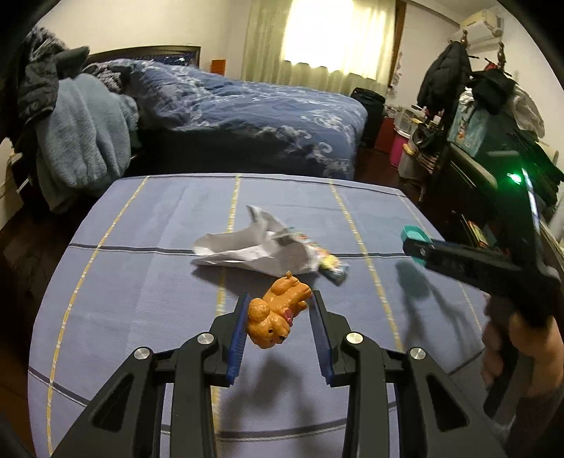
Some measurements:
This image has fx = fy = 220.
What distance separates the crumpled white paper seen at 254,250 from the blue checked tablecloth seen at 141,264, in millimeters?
118 millimeters
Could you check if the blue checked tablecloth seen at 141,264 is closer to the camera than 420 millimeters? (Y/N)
Y
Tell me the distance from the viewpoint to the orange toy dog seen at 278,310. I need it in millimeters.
104 millimeters
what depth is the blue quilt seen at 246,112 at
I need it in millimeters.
471 millimeters
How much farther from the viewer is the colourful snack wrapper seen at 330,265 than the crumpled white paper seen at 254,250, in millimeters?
29 millimeters
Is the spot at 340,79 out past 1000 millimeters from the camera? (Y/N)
Y
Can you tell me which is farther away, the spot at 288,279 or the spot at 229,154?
the spot at 229,154
